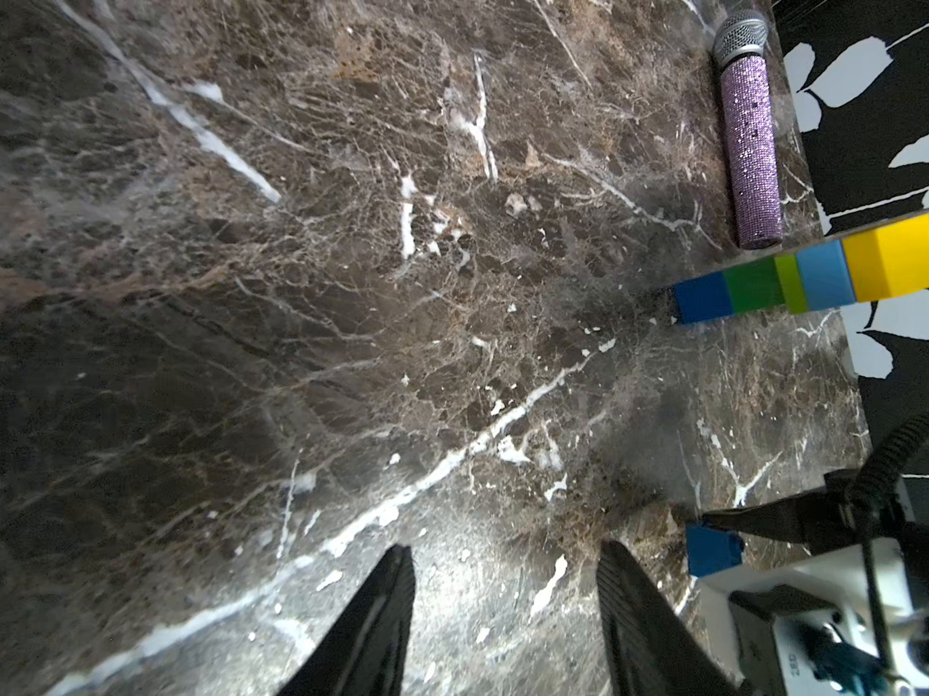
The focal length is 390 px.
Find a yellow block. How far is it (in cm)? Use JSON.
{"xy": [899, 264], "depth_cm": 18.4}
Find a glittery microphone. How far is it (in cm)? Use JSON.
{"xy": [744, 32], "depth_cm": 40.2}
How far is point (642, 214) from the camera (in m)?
0.305
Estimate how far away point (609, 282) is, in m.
0.269
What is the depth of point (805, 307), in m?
0.212
